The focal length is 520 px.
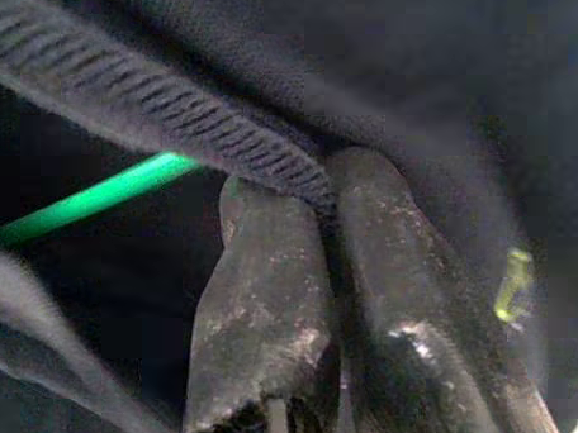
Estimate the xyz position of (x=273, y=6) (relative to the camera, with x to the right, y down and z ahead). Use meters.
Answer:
(-0.002, -0.029, 0.071)

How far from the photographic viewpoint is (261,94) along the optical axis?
0.251ft

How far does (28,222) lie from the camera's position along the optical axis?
9.9cm

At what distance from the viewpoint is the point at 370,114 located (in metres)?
0.087

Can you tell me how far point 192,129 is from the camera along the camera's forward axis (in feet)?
0.211

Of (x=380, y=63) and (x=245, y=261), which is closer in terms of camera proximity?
(x=245, y=261)

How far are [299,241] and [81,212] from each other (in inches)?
2.08

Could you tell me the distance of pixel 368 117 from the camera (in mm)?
87

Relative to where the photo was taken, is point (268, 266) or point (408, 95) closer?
point (268, 266)

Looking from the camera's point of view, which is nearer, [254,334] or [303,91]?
[254,334]

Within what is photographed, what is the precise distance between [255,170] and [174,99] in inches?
0.54

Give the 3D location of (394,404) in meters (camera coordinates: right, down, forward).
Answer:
(0.012, 0.022, 0.059)

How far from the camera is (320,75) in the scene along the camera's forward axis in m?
0.080

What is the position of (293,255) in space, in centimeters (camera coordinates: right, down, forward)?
(0.1, 0.5, 6.0)

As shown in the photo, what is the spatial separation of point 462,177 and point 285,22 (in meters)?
0.046

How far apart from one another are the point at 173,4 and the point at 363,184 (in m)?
0.035

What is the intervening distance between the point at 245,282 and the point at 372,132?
40mm

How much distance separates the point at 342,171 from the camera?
2.94 inches

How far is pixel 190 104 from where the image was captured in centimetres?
6.3

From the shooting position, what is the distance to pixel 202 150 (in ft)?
0.215
